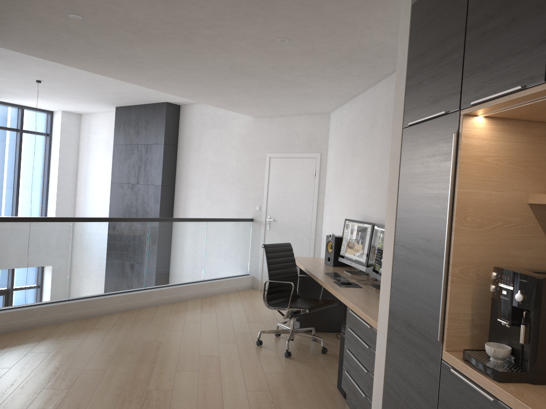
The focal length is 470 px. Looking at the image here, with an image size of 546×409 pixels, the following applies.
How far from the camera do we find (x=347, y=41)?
364cm

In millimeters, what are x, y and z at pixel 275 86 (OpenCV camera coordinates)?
(27, -1321, 5267)

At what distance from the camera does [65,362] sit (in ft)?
12.6

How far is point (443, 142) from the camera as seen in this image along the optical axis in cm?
218

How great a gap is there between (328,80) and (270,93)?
1038 mm

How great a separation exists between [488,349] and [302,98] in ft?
14.6

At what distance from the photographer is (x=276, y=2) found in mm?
3001

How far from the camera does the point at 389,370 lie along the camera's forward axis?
2.61 meters

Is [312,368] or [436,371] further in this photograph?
[312,368]

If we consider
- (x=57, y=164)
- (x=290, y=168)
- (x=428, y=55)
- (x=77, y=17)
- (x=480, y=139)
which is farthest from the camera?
(x=57, y=164)

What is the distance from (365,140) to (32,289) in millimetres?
3771

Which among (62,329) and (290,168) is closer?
(62,329)

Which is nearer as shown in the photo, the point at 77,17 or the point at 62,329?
the point at 77,17

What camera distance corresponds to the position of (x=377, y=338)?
110 inches

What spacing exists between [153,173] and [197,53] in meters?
4.54

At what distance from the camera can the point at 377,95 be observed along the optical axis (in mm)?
4820

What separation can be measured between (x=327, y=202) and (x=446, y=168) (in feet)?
14.5

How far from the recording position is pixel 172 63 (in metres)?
4.61

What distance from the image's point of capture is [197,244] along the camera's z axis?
655 centimetres

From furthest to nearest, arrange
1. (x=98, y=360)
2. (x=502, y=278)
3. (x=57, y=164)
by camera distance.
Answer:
(x=57, y=164), (x=98, y=360), (x=502, y=278)

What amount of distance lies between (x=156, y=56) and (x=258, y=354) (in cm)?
293

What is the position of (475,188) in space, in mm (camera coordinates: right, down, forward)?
(876, -68, 2046)

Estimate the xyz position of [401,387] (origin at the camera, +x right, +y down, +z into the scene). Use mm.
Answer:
(666, 949, 2444)
